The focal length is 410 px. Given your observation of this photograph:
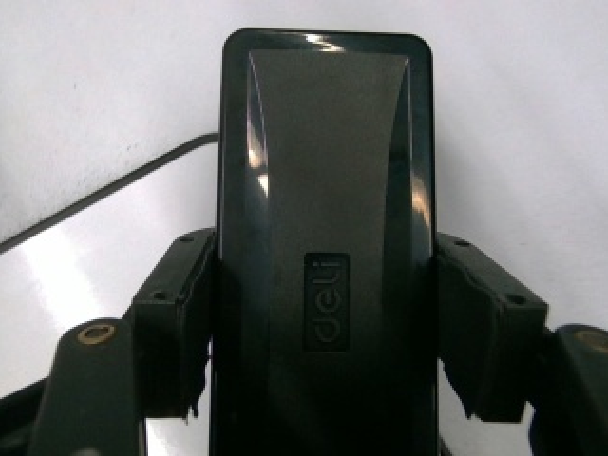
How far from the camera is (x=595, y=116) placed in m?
0.16

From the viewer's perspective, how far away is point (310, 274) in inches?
3.09

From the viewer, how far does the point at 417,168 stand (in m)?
0.08

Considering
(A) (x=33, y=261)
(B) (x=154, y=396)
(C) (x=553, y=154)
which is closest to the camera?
(B) (x=154, y=396)

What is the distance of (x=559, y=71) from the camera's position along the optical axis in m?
0.16

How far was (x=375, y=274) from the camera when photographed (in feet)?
0.26

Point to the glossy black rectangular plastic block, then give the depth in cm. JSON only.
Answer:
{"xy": [325, 236], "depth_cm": 8.0}

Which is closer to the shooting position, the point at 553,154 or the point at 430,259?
the point at 430,259

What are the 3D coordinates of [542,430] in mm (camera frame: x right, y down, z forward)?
(35, 30, 63)

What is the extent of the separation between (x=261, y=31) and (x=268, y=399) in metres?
0.07

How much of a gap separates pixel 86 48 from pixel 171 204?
70 mm

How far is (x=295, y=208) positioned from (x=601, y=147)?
0.14 metres

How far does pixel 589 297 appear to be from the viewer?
145mm

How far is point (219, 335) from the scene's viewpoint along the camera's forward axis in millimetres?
77

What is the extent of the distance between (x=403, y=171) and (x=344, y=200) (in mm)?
13

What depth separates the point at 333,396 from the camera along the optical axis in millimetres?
76

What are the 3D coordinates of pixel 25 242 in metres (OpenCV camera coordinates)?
(-0.092, 0.005, 0.130)

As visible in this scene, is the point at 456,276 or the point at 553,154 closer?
the point at 456,276
